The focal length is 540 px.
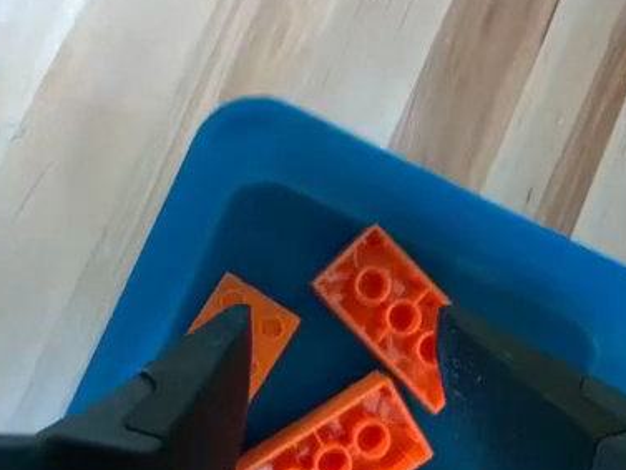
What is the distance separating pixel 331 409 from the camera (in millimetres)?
195

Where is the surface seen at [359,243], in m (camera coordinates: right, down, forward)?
(0.017, 0.003, 0.199)

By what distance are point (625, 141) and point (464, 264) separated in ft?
0.296

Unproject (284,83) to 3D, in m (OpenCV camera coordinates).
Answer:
(-0.011, -0.059, 0.212)

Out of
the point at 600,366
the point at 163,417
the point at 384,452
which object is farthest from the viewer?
the point at 600,366

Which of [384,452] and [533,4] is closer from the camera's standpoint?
[384,452]

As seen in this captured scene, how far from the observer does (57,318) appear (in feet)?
0.642

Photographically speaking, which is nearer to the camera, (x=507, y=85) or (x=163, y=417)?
(x=163, y=417)

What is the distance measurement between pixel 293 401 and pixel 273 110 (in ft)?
0.367

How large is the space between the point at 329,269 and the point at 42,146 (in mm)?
117

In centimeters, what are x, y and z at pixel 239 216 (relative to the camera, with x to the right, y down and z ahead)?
(-2.8, -0.7, 20.6)

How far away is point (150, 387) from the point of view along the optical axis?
69mm

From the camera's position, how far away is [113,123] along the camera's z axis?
20.3 centimetres

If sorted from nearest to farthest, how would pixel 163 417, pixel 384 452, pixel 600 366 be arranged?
pixel 163 417 → pixel 384 452 → pixel 600 366

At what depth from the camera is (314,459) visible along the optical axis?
0.193 m

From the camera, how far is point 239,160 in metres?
0.181

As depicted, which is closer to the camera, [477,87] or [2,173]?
[2,173]

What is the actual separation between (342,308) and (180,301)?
60 mm

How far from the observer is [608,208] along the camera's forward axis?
0.226 meters

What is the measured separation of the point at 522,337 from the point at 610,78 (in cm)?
11.6

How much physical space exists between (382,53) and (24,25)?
0.454 ft

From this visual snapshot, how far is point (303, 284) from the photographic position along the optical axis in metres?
0.208

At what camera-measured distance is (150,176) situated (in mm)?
203
